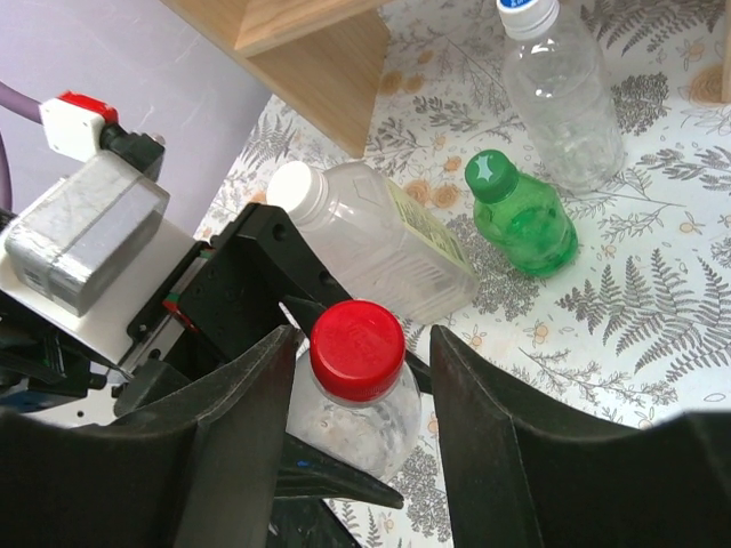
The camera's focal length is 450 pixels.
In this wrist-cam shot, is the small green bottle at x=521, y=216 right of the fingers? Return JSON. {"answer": true}
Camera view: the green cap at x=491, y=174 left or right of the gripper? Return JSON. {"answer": "right"}
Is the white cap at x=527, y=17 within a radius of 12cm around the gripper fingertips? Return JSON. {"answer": false}
